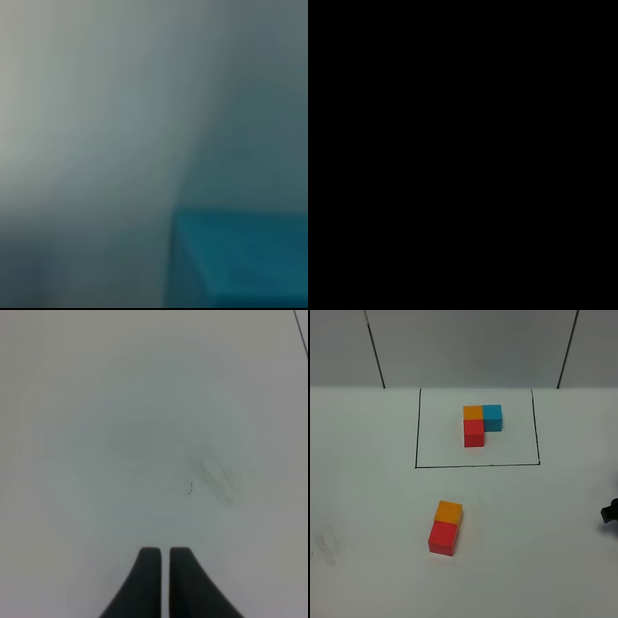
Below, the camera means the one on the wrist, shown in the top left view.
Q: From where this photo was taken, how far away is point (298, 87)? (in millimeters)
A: 118 mm
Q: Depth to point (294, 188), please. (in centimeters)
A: 12 cm
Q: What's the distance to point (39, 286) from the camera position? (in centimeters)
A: 12 cm
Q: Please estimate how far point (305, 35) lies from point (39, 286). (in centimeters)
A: 6 cm
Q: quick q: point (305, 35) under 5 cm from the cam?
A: No
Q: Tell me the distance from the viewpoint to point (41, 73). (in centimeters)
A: 11 cm
